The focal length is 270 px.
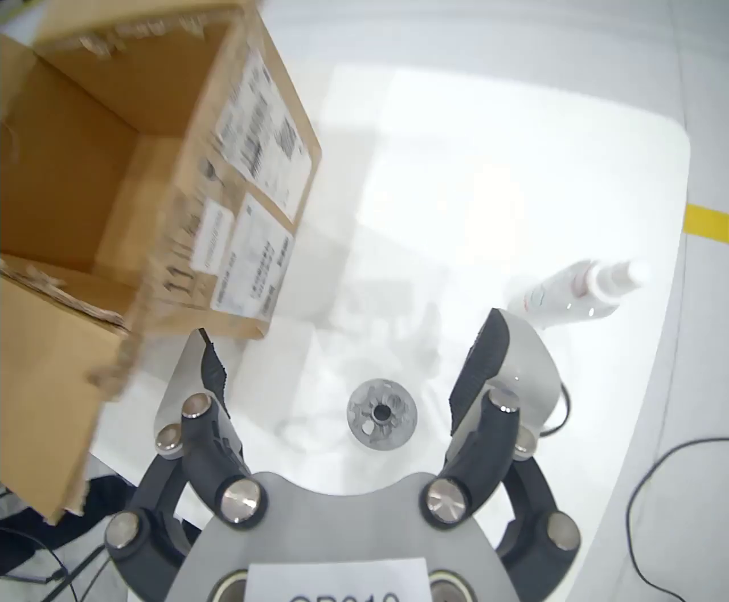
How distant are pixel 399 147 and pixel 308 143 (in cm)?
10.0

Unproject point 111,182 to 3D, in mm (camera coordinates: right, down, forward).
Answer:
(-345, -164, 370)

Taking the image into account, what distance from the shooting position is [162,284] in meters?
0.171

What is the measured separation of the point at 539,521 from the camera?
0.212 feet

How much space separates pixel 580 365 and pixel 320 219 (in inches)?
11.71

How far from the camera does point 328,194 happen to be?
1.031ft

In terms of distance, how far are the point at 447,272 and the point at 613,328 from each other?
158 mm

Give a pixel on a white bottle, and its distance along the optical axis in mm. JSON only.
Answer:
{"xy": [574, 291], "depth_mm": 162}

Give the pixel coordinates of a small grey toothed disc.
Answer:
[381,414]

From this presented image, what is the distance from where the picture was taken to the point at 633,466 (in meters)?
0.222

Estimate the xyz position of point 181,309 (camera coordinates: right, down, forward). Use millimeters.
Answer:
(-122, 9, 192)

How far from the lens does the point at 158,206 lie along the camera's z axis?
0.359 metres

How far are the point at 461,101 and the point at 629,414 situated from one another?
351mm

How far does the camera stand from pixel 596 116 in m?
0.260

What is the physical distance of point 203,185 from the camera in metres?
0.181

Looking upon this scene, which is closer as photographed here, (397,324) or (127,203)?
(397,324)

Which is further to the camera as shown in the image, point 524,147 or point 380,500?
point 524,147

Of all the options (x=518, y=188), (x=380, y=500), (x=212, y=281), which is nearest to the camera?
(x=380, y=500)

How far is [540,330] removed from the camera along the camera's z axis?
252 millimetres
